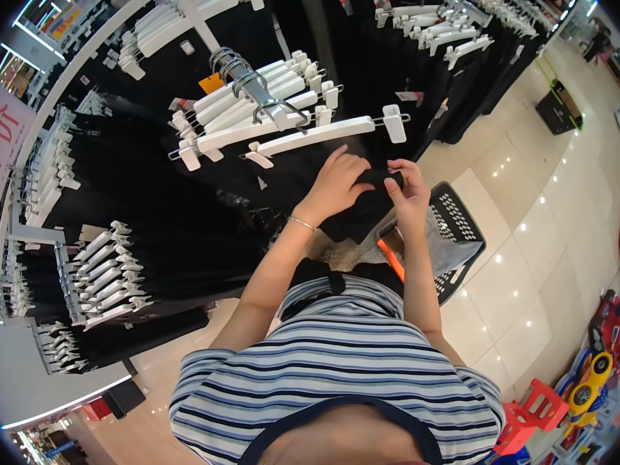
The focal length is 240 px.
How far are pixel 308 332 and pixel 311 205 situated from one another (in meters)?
0.200

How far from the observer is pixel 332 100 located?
399mm

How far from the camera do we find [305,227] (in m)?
0.381

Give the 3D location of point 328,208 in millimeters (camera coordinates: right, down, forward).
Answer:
(30, -38, 383)

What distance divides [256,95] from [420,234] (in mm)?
316

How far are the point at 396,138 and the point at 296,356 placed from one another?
314 mm

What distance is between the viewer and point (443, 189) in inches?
39.44

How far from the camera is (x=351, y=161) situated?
0.378 meters

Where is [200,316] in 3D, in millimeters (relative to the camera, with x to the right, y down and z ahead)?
(-722, 550, 1386)

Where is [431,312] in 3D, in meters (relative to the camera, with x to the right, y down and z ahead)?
(0.219, 0.145, 0.373)

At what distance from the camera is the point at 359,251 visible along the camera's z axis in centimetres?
148.6

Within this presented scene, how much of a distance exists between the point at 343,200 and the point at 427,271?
18.8 centimetres

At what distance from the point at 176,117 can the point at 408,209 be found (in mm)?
458

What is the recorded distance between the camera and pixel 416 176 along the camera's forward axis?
1.134ft

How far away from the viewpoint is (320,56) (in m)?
0.843

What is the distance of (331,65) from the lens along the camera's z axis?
85.2 cm

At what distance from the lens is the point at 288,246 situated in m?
0.382

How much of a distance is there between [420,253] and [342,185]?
0.556ft
